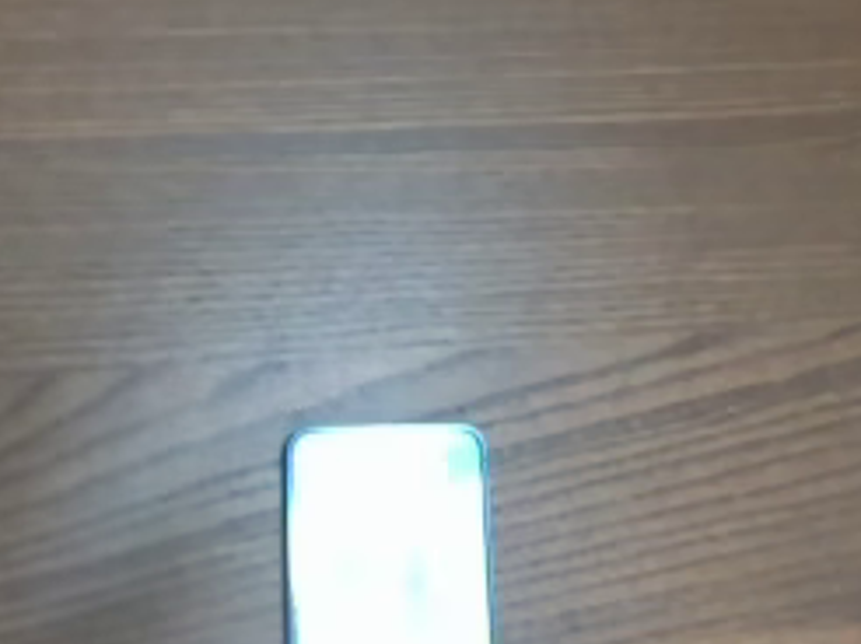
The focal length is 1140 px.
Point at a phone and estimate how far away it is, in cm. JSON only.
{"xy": [386, 516], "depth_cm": 42.2}
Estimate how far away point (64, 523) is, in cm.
40.3
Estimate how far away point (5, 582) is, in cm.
39.4
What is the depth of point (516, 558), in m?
0.436
